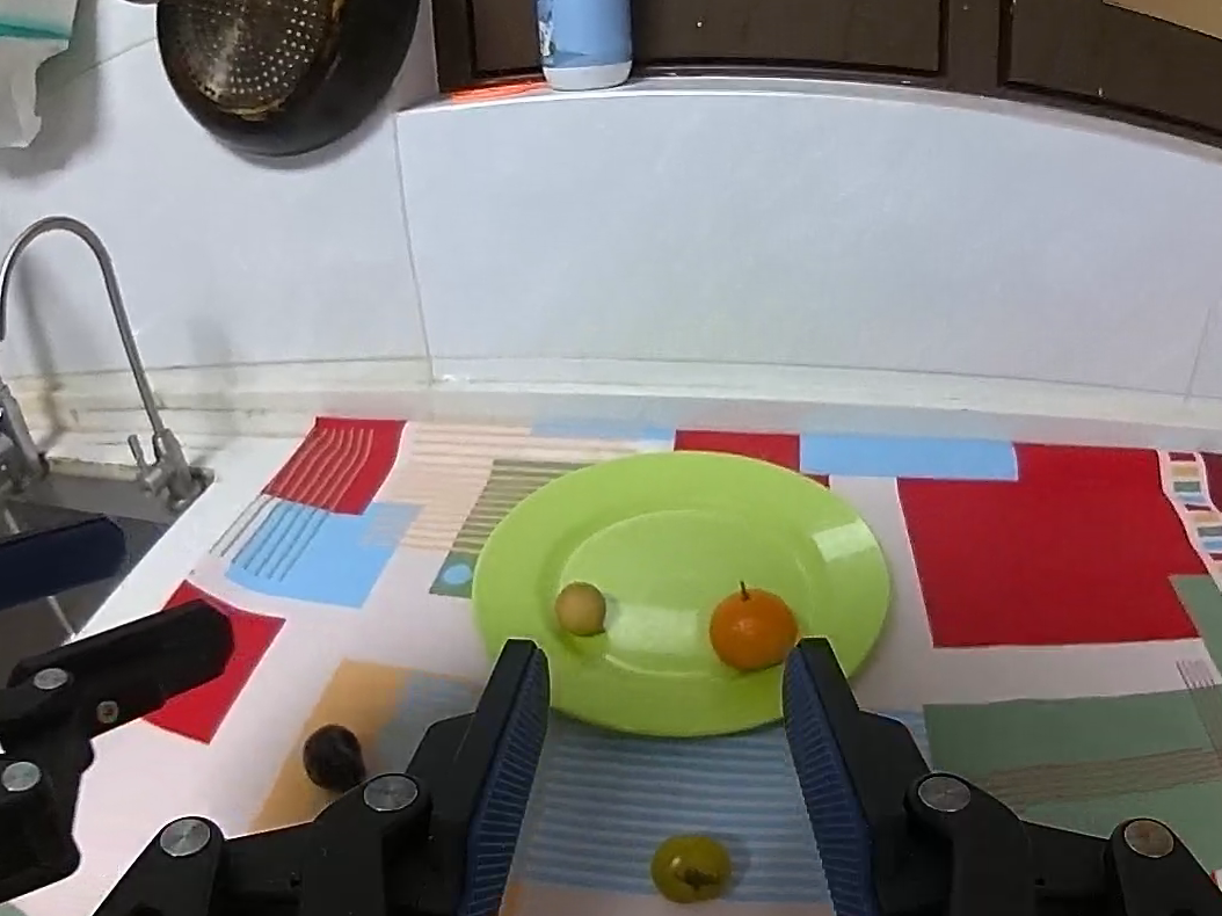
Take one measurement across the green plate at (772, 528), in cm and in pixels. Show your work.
Actual size ~ 21.6 cm
Edge pixels: (471, 594), (892, 594)
Size in pixels = 892 - 471 = 421 px
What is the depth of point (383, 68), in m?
0.378
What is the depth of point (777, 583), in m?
0.377
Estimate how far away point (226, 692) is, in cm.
31.2
